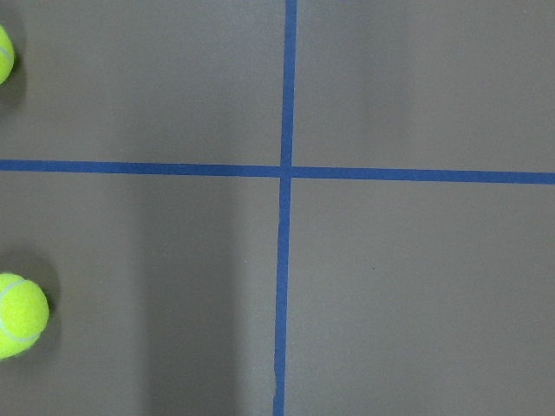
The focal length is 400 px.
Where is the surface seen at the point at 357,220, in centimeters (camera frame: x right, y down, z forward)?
(7.1, 1.3, 35.6)

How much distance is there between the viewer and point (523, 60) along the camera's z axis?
0.347 metres

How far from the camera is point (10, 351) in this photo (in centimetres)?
31.6

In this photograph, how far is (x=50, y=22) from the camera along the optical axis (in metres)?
0.356

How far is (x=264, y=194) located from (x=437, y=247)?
6.35 inches

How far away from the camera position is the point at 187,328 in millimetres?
364

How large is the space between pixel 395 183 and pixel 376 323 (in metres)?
0.127

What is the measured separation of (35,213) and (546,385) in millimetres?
488

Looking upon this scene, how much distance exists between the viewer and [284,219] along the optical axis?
35.8 centimetres

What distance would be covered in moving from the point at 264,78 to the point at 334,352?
253mm

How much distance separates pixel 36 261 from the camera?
0.365 metres

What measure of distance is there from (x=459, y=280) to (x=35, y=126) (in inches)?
15.94

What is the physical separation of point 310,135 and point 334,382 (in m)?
0.224

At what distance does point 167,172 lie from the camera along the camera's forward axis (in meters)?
0.359

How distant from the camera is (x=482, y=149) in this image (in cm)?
35.1

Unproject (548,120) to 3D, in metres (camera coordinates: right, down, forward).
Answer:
(0.237, -0.075, 0.348)

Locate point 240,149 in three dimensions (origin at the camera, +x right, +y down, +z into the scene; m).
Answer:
(-0.033, -0.051, 0.357)

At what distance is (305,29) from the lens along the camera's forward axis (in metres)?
0.351
